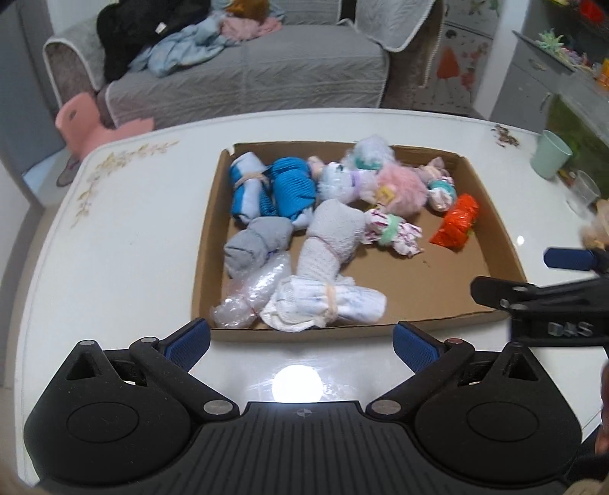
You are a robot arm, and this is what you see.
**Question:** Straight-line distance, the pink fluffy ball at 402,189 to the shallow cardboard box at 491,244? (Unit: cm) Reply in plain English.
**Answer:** Between the pink fluffy ball at 402,189 and the shallow cardboard box at 491,244, the distance is 13.1 cm.

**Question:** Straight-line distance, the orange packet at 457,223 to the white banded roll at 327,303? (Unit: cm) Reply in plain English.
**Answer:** Between the orange packet at 457,223 and the white banded roll at 327,303, the distance is 18.2 cm.

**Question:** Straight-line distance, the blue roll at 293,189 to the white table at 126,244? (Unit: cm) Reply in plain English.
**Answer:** Between the blue roll at 293,189 and the white table at 126,244, the distance is 21.7 cm.

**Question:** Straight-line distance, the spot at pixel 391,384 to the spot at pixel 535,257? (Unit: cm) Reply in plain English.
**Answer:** Between the spot at pixel 391,384 and the spot at pixel 535,257, the distance is 28.5 cm.

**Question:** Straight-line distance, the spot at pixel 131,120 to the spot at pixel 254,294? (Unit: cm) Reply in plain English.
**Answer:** Between the spot at pixel 131,120 and the spot at pixel 254,294, the distance is 107.1 cm.

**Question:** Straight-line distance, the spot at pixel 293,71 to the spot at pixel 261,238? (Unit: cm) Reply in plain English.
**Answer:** Between the spot at pixel 293,71 and the spot at pixel 261,238, the distance is 91.3 cm.

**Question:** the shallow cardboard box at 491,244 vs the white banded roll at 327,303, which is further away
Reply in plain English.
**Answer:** Of the shallow cardboard box at 491,244 and the white banded roll at 327,303, the more remote from the camera is the shallow cardboard box.

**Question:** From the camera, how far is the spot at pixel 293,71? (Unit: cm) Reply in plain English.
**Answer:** The spot at pixel 293,71 appears at a camera distance of 88.7 cm.

